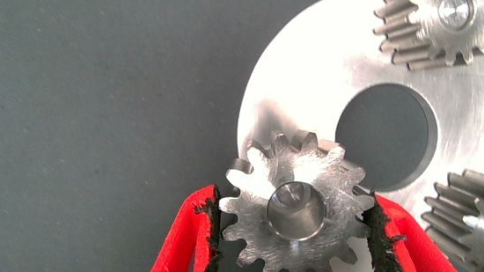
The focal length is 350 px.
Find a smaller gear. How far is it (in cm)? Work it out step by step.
Position in the image: (293, 208)
Edge pixels: (283, 268), (310, 133)
Apparent size = √((310 − 283)² + (268 − 133)²) = 138 px
Actual size ≈ 3.7 cm
Distance from the camera = focal length × actual size ÷ apparent size = 350 × 3.7 ÷ 138 = 9.4 cm
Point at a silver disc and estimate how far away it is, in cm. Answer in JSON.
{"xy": [474, 110], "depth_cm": 16.5}
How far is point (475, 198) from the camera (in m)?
0.142
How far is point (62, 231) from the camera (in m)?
0.151
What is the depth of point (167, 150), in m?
0.154
